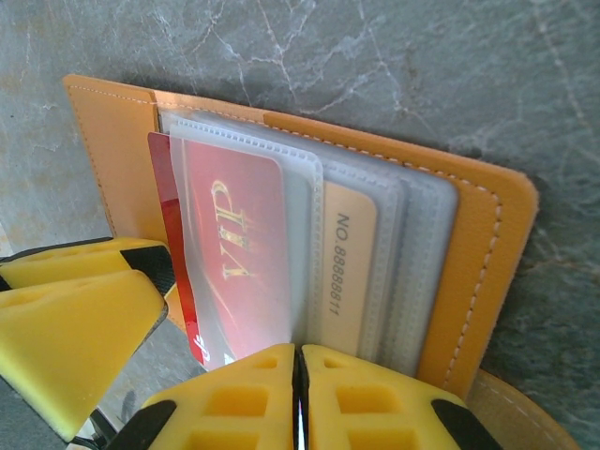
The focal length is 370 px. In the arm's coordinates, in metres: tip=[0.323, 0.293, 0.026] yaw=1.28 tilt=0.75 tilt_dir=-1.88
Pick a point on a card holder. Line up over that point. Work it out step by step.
Card holder: at (478, 272)
Where the gripper would land: (332, 337)
Offset right in the picture ≈ 0.033 m
Offset up in the picture ≈ 0.038 m
Picture right, in the arm's axes = (cos(yaw), sin(yaw)) = (cos(1.28), sin(1.28)) = (0.287, 0.958)
Picture up, in the arm's axes = (-sin(yaw), cos(yaw)) = (-0.958, 0.287)
Move = offset right * picture right + offset up * picture up = 0.033 * (0.287, 0.958) + 0.038 * (-0.958, 0.287) = (-0.027, 0.043) m
Goal = tip + move = (0.323, 0.293) + (-0.027, 0.043) = (0.296, 0.336) m
Length of the move = sqrt((-0.027)^2 + 0.043^2) = 0.051 m
Lined up already (within 0.02 m)? 0.051 >= 0.02, so no
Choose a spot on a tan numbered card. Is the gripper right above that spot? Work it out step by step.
Tan numbered card: at (349, 272)
Where the gripper would land: (332, 337)
Offset right in the picture ≈ 0.011 m
Offset up in the picture ≈ 0.032 m
Picture right, in the arm's axes = (cos(yaw), sin(yaw)) = (cos(1.28), sin(1.28)) = (0.287, 0.958)
Picture up, in the arm's axes = (-sin(yaw), cos(yaw)) = (-0.958, 0.287)
Move = offset right * picture right + offset up * picture up = 0.011 * (0.287, 0.958) + 0.032 * (-0.958, 0.287) = (-0.027, 0.020) m
Goal = tip + move = (0.323, 0.293) + (-0.027, 0.020) = (0.296, 0.313) m
Length of the move = sqrt((-0.027)^2 + 0.020^2) = 0.034 m
Lined up (within 0.02 m)? 0.034 >= 0.02, so no
